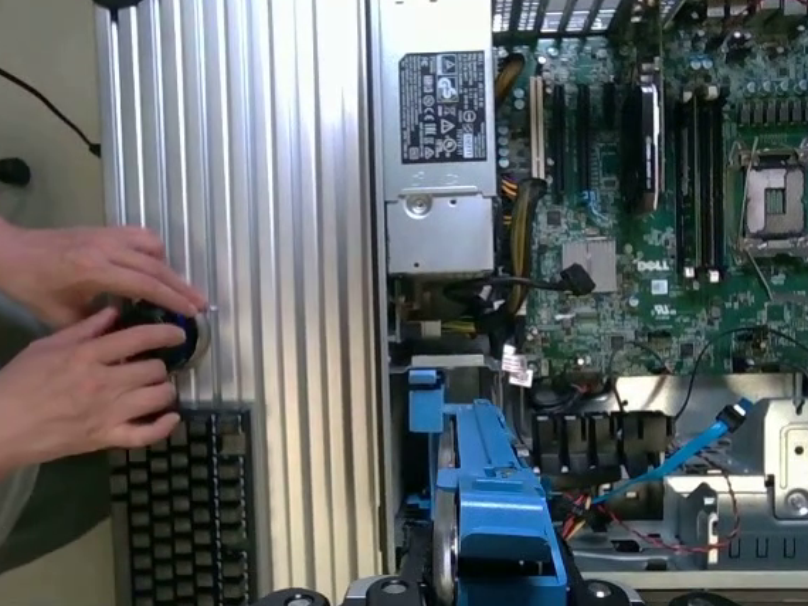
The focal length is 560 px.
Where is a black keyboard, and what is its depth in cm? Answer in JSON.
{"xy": [180, 494], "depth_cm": 48.7}
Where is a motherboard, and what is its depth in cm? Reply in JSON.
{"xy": [713, 165], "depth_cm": 45.8}
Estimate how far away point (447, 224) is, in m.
0.332
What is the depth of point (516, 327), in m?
0.430
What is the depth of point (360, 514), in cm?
51.4
